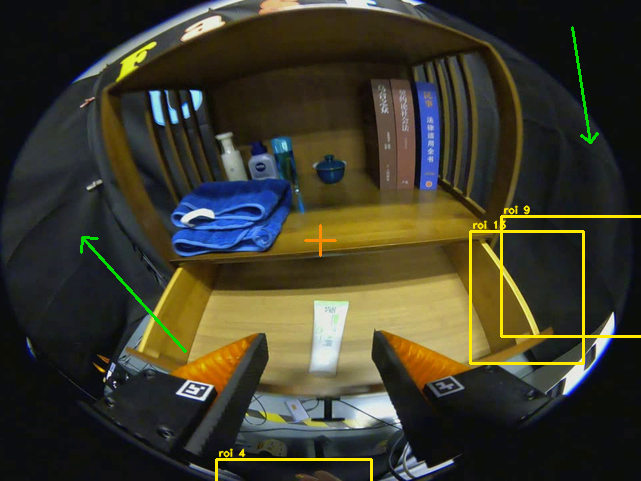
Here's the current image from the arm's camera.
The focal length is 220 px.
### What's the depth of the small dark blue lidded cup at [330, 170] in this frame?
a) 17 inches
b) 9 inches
a)

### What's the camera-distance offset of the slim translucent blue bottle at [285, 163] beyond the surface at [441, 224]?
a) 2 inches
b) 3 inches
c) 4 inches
c)

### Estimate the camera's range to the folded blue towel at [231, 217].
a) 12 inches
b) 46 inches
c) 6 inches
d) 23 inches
a)

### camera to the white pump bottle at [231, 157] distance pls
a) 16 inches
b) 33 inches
a)

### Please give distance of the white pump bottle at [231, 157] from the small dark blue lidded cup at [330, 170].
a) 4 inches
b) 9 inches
b)

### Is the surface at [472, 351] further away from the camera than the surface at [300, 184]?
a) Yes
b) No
b)

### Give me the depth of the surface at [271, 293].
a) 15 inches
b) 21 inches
a)

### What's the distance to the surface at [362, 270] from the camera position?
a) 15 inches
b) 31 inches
a)

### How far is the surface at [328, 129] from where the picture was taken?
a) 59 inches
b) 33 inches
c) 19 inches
c)

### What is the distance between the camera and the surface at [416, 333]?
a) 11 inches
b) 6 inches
a)

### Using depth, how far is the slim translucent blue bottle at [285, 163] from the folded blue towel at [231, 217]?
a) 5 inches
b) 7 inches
b)

